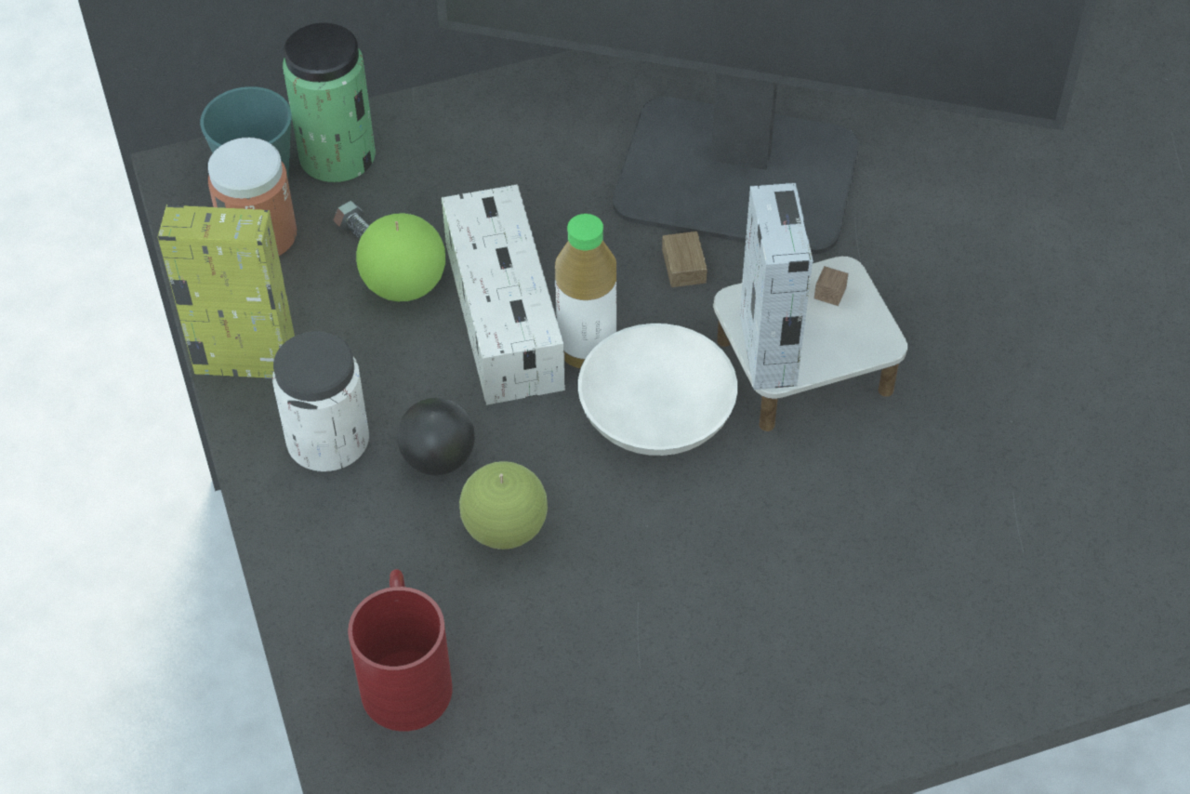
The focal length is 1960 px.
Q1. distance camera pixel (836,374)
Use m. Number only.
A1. 1.68

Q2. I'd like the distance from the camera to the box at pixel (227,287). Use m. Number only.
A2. 1.66

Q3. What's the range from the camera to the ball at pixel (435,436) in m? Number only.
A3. 1.65

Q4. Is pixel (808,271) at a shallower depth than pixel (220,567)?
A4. Yes

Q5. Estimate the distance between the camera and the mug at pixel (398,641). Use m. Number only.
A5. 1.57

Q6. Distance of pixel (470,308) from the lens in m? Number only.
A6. 1.72

